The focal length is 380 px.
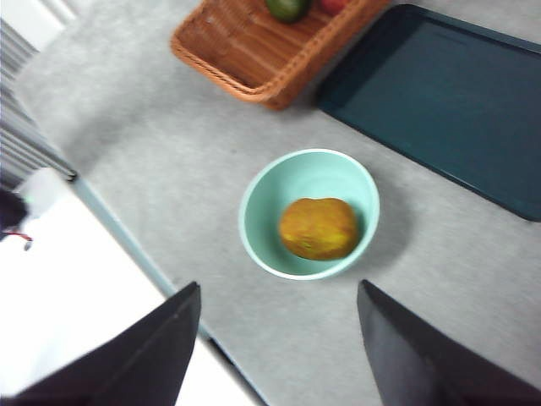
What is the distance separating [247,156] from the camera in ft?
1.441

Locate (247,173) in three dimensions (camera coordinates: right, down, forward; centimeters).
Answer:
(-3.4, -3.2, 42.9)

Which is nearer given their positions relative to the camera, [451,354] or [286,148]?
[451,354]

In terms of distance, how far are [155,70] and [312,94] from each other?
0.253 meters

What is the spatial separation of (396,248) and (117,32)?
57.0 centimetres

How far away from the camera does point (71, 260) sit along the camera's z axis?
0.452 meters

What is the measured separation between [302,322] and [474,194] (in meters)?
0.190

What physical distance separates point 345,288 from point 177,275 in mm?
176

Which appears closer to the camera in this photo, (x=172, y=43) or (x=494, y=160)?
(x=494, y=160)

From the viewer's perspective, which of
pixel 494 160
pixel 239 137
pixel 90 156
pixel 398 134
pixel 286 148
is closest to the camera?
pixel 494 160

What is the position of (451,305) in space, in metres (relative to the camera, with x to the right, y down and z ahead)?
(0.140, 0.083, 0.308)

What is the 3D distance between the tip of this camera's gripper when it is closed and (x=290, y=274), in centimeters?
19.3

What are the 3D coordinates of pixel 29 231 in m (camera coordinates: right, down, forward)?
(-0.323, 0.038, 0.499)

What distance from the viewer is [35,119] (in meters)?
0.602

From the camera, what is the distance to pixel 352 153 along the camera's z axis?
397 mm

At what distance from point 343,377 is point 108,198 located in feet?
1.139

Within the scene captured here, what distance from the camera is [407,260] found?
13.14 inches

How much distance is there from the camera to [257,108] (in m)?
0.464

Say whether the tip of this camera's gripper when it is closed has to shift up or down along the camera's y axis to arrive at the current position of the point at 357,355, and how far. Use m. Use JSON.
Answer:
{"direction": "down", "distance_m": 0.097}

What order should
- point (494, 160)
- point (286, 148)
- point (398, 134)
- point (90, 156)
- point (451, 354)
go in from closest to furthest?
point (451, 354), point (494, 160), point (398, 134), point (286, 148), point (90, 156)

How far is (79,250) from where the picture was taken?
45.5 centimetres

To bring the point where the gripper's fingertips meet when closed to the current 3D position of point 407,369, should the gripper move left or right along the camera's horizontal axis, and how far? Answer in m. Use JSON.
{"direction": "right", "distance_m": 0.028}

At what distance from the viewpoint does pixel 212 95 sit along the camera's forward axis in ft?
1.637

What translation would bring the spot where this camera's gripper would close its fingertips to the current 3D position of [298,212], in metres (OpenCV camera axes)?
(0.018, -0.020, 0.218)

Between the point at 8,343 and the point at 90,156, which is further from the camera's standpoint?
the point at 90,156

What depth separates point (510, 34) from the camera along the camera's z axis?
39.2 cm

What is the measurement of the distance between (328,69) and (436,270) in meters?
0.262
